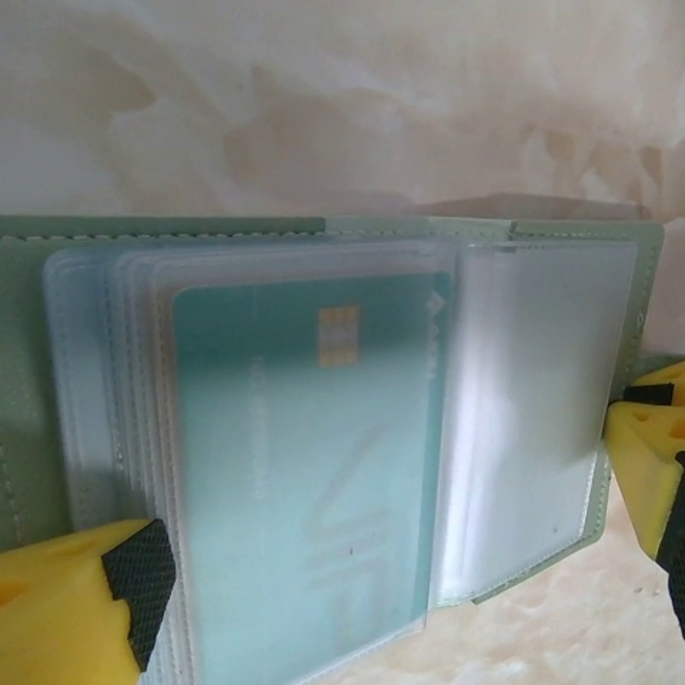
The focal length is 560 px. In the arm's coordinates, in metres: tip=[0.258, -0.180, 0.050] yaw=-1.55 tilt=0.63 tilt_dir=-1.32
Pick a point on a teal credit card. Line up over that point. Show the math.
Teal credit card: pixel (301, 443)
Going straight down, the gripper lands at: (335, 471)
Offset right in the image ~ -0.007 m
Offset up in the image ~ 0.008 m
Image right, in the arm's axes = (cos(yaw), sin(yaw)) = (cos(-1.55), sin(-1.55)) = (0.021, -1.000)
Image up, in the arm's axes = (-sin(yaw), cos(yaw)) = (1.000, 0.021)
Move = offset right * image right + offset up * image up = -0.007 * (0.021, -1.000) + 0.008 * (1.000, 0.021) = (0.008, 0.007) m
Target = tip + move = (0.258, -0.180) + (0.008, 0.007) = (0.266, -0.173) m
Length of the move = sqrt(0.008**2 + 0.007**2) = 0.011 m
Lined up already (within 0.02 m)? 0.011 < 0.02, so yes
